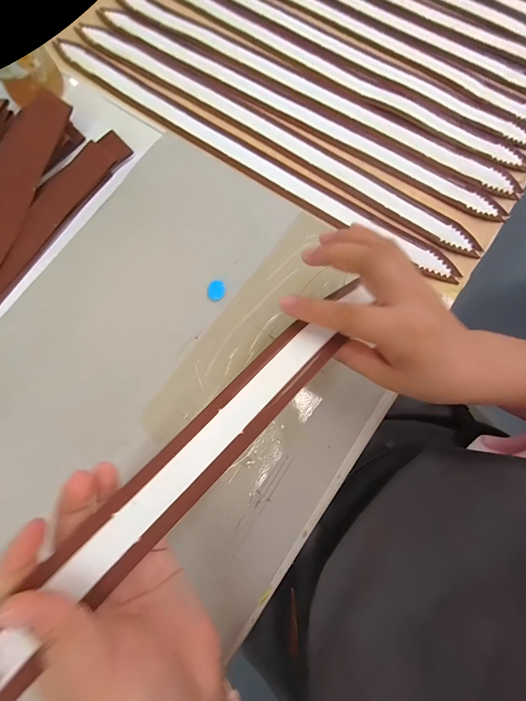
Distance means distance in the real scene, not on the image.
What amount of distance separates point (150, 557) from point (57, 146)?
1.370 ft

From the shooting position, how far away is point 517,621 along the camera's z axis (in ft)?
0.519

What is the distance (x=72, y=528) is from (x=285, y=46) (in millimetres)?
560

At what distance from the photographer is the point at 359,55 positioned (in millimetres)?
415

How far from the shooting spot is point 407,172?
1.226 feet

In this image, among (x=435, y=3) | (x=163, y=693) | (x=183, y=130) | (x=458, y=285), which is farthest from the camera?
(x=435, y=3)

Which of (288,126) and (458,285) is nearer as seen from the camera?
(458,285)

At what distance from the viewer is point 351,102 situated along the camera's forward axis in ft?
1.304

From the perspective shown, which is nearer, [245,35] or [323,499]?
[323,499]

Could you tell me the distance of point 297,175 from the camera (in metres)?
0.376

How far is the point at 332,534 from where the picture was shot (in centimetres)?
34.2

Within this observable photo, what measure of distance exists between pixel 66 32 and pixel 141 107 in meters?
0.166

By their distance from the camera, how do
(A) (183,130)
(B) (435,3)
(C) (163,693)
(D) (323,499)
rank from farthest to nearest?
(B) (435,3) → (A) (183,130) → (D) (323,499) → (C) (163,693)

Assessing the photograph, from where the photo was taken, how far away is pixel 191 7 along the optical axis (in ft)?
1.453

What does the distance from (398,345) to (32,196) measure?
402mm

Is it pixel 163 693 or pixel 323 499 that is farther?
pixel 323 499

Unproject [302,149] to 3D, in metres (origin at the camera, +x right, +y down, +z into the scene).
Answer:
(0.047, -0.236, 0.384)

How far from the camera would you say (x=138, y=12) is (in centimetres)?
43.8

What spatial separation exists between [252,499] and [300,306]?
7.36 inches

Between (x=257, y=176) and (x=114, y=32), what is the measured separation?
29.4cm

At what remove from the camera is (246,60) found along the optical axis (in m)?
0.417

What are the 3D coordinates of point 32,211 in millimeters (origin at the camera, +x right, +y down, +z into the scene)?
(-251, -151, 355)

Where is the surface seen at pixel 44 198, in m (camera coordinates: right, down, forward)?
(-0.237, -0.166, 0.356)
